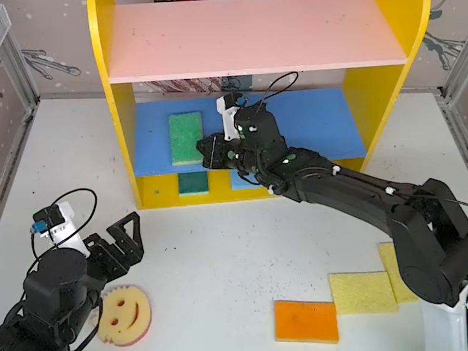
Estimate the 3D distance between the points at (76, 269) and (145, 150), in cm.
42.4
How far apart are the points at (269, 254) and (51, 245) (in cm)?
47.3
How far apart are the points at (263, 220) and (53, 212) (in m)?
0.501
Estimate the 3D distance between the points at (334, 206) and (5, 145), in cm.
90.7
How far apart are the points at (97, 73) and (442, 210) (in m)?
0.519
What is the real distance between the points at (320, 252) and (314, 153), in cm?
32.6
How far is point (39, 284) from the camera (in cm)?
50.8
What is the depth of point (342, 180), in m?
0.636
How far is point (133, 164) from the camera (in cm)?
87.6
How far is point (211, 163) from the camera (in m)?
0.810
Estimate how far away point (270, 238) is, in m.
0.960
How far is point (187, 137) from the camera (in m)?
0.929
